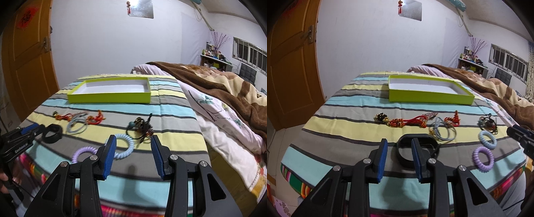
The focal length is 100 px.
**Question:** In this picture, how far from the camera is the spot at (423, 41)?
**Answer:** 1.310 m

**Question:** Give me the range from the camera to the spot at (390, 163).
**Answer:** 0.127 m

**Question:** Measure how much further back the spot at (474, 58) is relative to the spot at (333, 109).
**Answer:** 1.556 m

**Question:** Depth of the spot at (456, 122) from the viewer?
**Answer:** 0.204 m

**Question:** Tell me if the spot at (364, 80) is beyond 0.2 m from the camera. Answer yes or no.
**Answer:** Yes

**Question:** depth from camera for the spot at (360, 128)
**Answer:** 0.179 m

